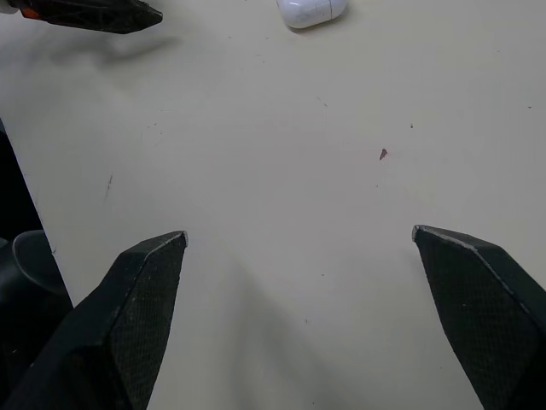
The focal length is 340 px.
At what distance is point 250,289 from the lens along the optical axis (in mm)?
143

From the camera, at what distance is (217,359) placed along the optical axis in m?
0.132

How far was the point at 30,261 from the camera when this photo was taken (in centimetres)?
33.0

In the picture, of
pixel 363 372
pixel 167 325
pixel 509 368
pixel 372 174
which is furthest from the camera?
pixel 372 174

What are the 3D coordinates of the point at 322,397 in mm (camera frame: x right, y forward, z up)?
(17, 118, -68)

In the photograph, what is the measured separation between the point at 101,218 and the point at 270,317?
10.8cm

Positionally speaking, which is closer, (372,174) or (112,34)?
(372,174)

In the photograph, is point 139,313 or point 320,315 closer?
point 139,313

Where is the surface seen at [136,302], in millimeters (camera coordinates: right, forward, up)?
(-28, 66, -19)

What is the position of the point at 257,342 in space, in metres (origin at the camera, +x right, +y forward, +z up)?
(-0.007, 0.133, -0.054)

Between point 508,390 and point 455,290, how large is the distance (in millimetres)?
23

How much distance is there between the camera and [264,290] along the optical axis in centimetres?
14.1

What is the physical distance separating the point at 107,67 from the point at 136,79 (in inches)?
1.40

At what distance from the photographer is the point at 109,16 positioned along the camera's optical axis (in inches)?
9.26

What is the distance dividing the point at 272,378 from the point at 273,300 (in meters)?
0.030

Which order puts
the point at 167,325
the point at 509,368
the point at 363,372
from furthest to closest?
the point at 363,372
the point at 167,325
the point at 509,368

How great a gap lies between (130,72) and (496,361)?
26.1cm

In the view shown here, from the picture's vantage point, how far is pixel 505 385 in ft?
0.210

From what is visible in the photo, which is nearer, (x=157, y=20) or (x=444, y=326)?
(x=444, y=326)

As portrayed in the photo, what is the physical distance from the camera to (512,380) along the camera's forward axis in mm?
62

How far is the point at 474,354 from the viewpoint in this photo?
73 mm

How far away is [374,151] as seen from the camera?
0.166 meters

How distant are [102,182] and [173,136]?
0.049m
